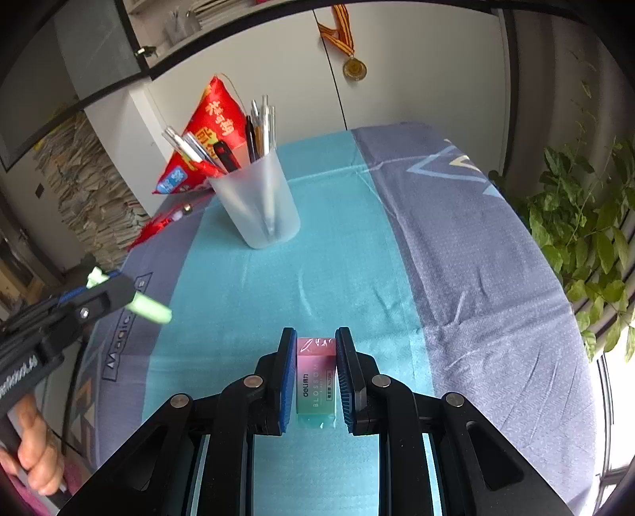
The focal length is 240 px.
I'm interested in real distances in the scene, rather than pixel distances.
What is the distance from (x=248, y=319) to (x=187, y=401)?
0.141 metres

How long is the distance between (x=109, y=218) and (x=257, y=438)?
132.0 cm

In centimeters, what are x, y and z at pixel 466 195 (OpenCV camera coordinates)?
(17.3, -8.7, 23.2)

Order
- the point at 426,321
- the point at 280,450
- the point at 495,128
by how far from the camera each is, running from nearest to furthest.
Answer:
1. the point at 280,450
2. the point at 426,321
3. the point at 495,128

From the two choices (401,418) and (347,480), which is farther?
(347,480)

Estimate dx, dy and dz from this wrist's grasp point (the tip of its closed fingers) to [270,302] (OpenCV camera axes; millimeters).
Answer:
(-40, -9, 81)

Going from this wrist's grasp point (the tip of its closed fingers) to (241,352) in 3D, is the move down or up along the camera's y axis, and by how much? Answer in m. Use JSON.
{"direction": "down", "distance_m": 0.030}

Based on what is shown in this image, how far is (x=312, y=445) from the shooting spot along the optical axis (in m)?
0.129

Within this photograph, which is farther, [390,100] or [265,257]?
[390,100]

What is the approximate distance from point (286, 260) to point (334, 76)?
0.550 metres

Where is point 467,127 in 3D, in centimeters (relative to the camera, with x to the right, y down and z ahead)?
(45.6, -43.2, 53.5)

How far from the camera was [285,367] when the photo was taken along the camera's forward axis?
87 mm

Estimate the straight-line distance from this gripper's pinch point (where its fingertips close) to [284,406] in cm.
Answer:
5.9

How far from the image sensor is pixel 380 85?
48.7 cm

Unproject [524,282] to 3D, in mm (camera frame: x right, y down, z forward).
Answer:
(177, 9, 151)

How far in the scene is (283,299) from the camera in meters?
0.209

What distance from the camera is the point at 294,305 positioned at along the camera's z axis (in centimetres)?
20.2

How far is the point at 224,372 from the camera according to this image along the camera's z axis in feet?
0.579

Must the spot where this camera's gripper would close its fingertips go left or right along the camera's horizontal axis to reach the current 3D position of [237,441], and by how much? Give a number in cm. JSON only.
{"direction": "left", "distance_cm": 2.2}

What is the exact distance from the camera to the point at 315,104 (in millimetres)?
547

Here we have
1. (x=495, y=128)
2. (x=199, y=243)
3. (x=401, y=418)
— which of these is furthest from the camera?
(x=495, y=128)

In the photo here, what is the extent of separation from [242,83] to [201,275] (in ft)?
1.839

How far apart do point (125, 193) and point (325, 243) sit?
1038 millimetres

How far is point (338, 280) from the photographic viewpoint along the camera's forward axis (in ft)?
0.680

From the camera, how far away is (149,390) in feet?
0.580

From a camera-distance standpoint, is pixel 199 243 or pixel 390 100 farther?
pixel 390 100

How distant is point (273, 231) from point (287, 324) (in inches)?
3.94
